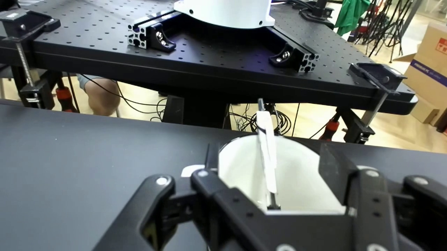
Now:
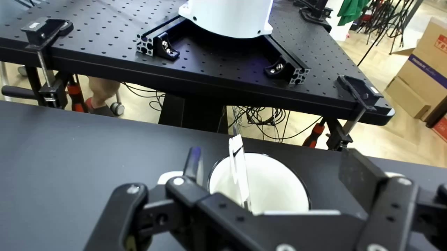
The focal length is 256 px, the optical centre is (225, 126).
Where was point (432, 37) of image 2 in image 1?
[433, 41]
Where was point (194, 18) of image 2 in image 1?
[190, 11]
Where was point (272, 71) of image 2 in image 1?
[278, 60]
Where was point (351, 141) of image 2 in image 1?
[373, 132]
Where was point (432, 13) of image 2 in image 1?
[427, 22]
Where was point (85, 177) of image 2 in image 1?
[65, 180]
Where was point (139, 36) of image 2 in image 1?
[131, 27]
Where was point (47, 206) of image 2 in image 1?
[16, 214]
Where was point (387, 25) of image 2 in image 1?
[384, 35]
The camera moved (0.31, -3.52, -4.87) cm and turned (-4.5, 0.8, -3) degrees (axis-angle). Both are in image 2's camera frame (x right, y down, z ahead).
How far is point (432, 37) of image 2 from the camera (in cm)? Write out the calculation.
Match in image 1: (433, 41)
Lens distortion: small
With the camera's turn undone = (433, 41) rotated by (4.5, -0.8, 3) degrees = (438, 30)
Shift in y = 30 - 37 = -7 px, too small to triangulate
Depth ~ 209.6 cm
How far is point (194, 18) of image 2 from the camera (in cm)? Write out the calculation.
Match in image 1: (190, 11)
Lens distortion: small
With the camera's turn undone = (190, 11) rotated by (4.5, -0.8, 3) degrees = (192, -16)
Shift in y = -16 - 18 = -34 px
Pixels from centre = -16 - 126 = -142 px
Depth = (focal length * move down - pixels from centre * move ahead) / shift = (256 * (-3.52) - (-142) * (-4.87)) / (-34) = (-901.12 - 691.54) / (-34) = -1592.66 / (-34) = 46.8 cm
